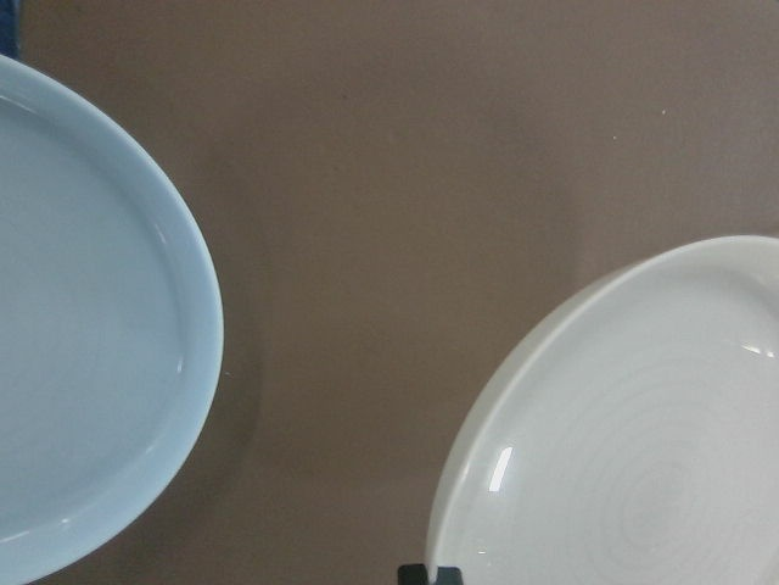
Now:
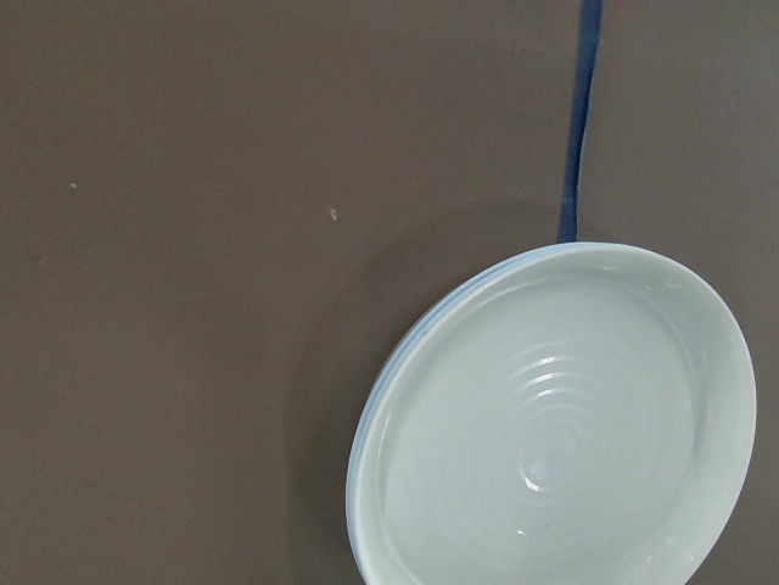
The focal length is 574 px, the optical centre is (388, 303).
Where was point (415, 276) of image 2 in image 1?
out of view
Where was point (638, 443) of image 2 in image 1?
[86, 362]
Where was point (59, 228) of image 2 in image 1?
out of view
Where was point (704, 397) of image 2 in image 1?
[187, 324]
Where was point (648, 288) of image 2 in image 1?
[86, 149]
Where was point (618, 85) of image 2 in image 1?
out of view
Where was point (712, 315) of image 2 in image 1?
[177, 207]
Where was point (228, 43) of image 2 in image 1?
out of view
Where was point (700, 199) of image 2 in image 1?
[216, 78]
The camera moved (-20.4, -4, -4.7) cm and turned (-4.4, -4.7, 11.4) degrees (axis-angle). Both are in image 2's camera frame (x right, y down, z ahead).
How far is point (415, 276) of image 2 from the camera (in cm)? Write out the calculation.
Same point in image 1: out of view, so can't triangulate
Depth by eye: about 22.2 cm
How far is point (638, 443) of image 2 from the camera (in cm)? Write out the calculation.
Same point in image 1: (86, 362)
Lens distortion: small
With the camera's turn undone = (86, 362) rotated by (4.4, 4.7, -11.4) degrees = (158, 368)
Shift in x = 158 - 638 = -480 px
Pixels from centre = 158 - 388 = -230 px
Depth = (focal length * move right - pixels from centre * move ahead) / shift = (574 * (-20.4) - (-230) * (-4.7)) / (-480) = (-11709.6 - 1081) / (-480) = -12790.6 / (-480) = 26.6 cm
